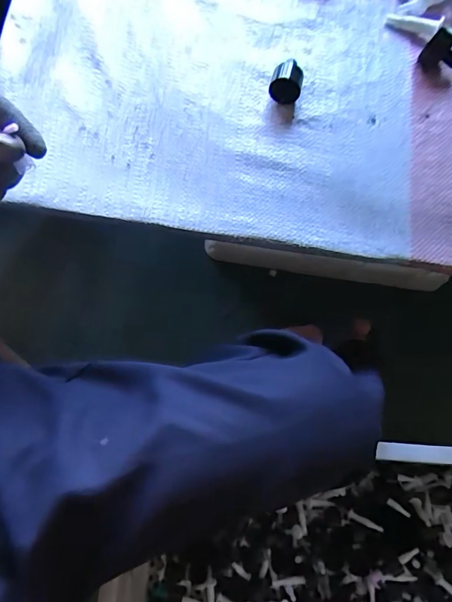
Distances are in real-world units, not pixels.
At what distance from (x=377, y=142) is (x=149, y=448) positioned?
36.0 cm

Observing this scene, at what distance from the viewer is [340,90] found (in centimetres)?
45.3

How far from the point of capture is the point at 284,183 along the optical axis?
0.426 m

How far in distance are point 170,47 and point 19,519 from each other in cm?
46.3

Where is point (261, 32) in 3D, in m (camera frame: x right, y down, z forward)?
(0.035, -0.277, 0.466)

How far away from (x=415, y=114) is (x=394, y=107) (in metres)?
0.022

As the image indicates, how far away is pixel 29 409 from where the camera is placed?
0.351 m

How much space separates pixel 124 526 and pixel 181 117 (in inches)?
14.88

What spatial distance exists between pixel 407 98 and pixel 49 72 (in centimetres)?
36.7

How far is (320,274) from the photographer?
0.834 metres

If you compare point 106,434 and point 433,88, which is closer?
point 106,434

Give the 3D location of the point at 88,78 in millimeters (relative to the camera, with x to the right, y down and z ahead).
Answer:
(-142, -227, 445)

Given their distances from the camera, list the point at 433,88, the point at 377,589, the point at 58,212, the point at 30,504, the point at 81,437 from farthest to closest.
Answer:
the point at 377,589, the point at 433,88, the point at 58,212, the point at 81,437, the point at 30,504

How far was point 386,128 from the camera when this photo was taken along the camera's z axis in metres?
0.445

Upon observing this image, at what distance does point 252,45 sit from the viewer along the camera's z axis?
1.510 feet

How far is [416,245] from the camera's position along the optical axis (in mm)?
417

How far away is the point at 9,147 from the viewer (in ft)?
1.063

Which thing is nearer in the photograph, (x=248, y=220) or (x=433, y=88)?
(x=248, y=220)

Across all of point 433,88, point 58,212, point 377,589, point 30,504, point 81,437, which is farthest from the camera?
point 377,589

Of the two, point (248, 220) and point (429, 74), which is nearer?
point (248, 220)

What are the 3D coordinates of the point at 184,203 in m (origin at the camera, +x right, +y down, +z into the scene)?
(-0.041, -0.094, 0.418)

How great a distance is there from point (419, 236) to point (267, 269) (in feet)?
1.433

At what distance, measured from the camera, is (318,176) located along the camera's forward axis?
16.92 inches
